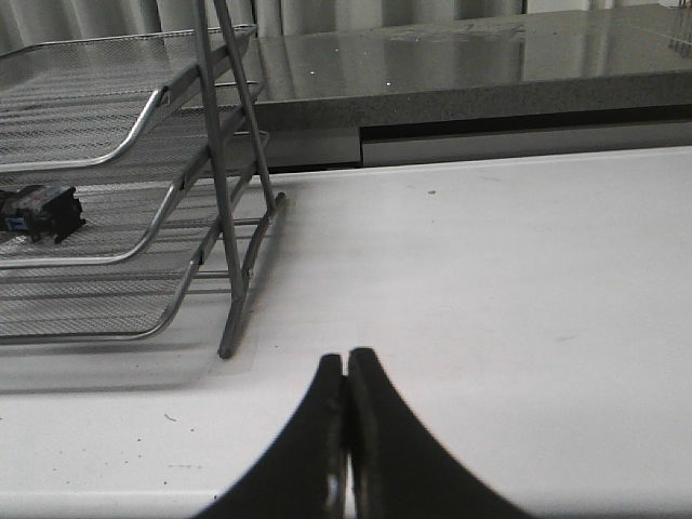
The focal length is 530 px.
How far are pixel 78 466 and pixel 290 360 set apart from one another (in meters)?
0.145

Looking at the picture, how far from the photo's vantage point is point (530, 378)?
1.145 feet

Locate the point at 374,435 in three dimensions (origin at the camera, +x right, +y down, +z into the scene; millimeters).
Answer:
(5, 28, 79)

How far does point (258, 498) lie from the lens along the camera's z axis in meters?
0.064

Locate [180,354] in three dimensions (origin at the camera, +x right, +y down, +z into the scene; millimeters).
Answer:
(-122, 80, 402)

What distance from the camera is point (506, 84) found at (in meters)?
0.625

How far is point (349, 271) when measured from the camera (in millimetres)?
481

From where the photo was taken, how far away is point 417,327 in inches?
15.98

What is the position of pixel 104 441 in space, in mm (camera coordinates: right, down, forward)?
(-148, 121, 335)

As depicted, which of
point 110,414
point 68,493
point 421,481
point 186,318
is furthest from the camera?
point 186,318

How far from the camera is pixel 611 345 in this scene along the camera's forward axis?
37.0 cm

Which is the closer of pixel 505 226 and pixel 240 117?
pixel 240 117

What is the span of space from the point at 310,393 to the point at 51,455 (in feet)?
1.015

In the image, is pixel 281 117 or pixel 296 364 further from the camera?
pixel 281 117

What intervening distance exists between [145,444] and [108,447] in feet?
0.075

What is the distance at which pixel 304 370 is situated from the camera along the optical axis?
0.375m

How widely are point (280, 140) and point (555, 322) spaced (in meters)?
0.416

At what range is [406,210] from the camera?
0.577 metres

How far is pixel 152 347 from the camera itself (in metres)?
0.410

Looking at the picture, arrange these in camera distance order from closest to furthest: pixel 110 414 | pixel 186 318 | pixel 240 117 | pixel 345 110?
pixel 110 414 → pixel 186 318 → pixel 240 117 → pixel 345 110

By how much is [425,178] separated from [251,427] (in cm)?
39.9

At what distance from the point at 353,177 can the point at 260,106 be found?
143mm
